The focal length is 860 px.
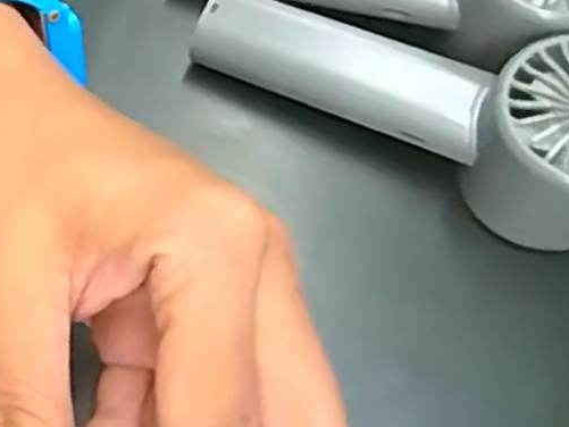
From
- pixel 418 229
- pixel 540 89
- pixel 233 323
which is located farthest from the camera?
pixel 418 229

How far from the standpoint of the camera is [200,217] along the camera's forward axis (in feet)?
0.550

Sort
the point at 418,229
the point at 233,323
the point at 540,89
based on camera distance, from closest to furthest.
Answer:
the point at 233,323
the point at 540,89
the point at 418,229

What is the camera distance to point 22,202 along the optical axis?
169 mm

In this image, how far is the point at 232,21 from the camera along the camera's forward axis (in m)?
0.326

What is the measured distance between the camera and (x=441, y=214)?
1.121ft

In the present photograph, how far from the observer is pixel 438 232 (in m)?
0.342

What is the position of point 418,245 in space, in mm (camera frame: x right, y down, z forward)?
(45, 10, 342)

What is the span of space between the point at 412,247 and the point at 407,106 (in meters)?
0.054

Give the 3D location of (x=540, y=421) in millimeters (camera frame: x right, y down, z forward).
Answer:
(80, 68, 332)

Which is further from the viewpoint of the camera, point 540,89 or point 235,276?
point 540,89

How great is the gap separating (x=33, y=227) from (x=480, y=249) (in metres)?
0.209

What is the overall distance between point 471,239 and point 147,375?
0.572ft

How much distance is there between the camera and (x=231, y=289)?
165 millimetres

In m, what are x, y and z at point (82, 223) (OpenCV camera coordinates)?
(-0.040, 0.002, 0.169)

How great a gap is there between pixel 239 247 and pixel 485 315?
190 millimetres

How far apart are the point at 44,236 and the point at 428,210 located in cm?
20.0

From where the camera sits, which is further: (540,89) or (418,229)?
(418,229)

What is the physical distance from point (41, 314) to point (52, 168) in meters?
0.030

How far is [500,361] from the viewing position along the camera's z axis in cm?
33.7

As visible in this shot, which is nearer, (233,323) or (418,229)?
(233,323)

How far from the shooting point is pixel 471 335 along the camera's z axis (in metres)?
0.338

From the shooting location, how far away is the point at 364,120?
1.078ft
